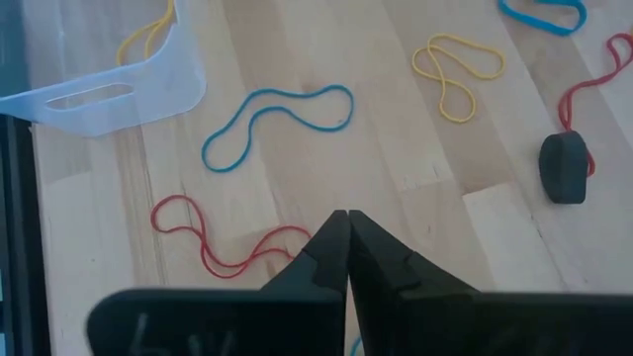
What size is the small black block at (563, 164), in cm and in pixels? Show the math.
Actual size ≈ 5.1 cm
Edge pixels: (563, 133), (563, 203)
Size in the image = 203 - 133 = 70 px
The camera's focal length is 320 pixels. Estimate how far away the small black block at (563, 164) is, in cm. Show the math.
Depth = focal length · actual size / size in the image = 320 · 5.1 / 70 = 23.3 cm
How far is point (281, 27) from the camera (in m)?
0.286
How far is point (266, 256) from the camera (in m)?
0.241
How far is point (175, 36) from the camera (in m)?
0.203
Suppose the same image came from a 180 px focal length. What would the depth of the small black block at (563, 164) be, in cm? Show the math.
Depth = focal length · actual size / size in the image = 180 · 5.1 / 70 = 13.1 cm
